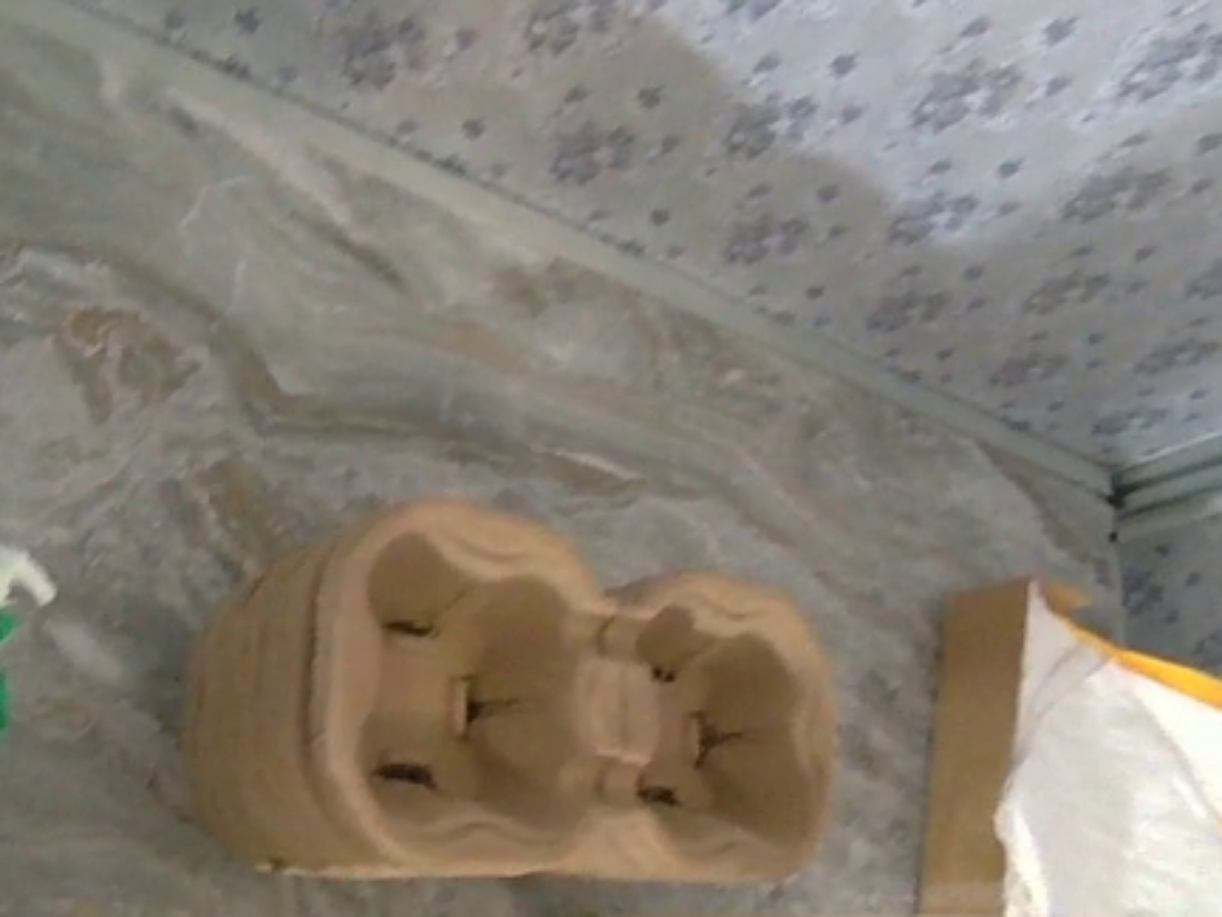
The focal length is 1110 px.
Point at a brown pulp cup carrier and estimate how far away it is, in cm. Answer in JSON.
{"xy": [428, 697], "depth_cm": 35.8}
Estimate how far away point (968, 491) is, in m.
0.714
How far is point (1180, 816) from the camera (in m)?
0.655
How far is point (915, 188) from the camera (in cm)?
56.3
